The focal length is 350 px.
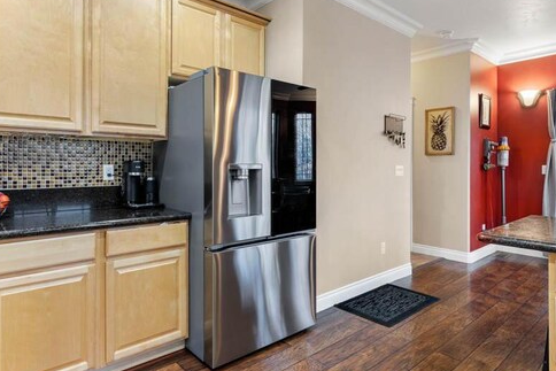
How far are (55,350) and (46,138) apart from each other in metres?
1.29

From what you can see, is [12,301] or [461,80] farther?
[461,80]

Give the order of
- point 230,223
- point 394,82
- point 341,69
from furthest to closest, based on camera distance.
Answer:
point 394,82, point 341,69, point 230,223

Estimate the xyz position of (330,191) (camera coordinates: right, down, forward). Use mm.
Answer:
(437, 46, 3074)

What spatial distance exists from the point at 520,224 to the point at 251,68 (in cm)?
209

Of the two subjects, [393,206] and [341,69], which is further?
[393,206]

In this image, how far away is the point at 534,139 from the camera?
16.3 feet

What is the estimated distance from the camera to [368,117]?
3.46 m

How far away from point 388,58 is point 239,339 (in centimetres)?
302

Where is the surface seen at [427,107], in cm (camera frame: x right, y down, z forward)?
(201, -107, 493)

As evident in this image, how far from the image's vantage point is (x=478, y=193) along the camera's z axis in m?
4.84

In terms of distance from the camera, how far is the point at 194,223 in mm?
2184

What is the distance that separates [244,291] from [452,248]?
3.52 m

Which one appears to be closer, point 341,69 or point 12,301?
point 12,301

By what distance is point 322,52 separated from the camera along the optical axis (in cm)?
294

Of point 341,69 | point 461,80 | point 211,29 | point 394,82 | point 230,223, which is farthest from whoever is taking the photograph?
point 461,80

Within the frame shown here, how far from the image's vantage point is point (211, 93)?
2.04m

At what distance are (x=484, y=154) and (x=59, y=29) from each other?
502cm

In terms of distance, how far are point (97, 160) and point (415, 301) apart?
290 cm

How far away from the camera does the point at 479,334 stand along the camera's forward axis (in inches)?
107

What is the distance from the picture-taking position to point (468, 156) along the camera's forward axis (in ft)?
15.1

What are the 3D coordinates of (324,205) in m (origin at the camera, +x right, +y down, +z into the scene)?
(0.38, 0.16, 3.03)

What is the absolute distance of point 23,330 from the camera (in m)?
1.62
